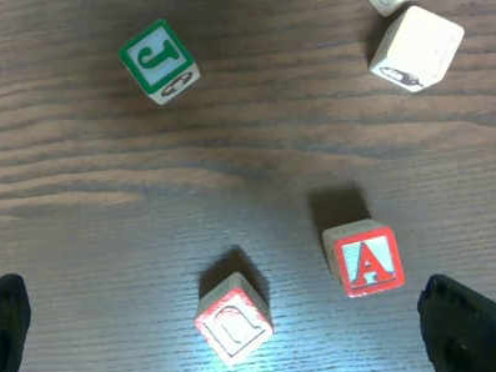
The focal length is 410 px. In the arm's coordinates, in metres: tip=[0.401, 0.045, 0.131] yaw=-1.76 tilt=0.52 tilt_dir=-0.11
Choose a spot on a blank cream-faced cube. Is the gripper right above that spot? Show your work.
Blank cream-faced cube: pixel (412, 59)
Going straight down, the gripper lands at: (228, 230)
Gap right in the image ≈ 0.093 m
Gap up in the image ≈ 0.090 m
Image right, in the arm's axes = (cos(yaw), sin(yaw)) = (cos(-1.76), sin(-1.76)) = (-0.188, -0.982)
Image up, in the arm's axes = (-sin(yaw), cos(yaw)) = (0.982, -0.188)
Move = gap right * image right + gap up * image up = 0.093 * (-0.188, -0.982) + 0.090 * (0.982, -0.188) = (0.071, -0.108) m
Goal = tip + move = (0.401, 0.045) + (0.071, -0.108) = (0.472, -0.063) m
Length of the move = sqrt(0.071^2 + (-0.108)^2) = 0.129 m
Lined up (within 0.02 m)? 0.129 >= 0.02, so no
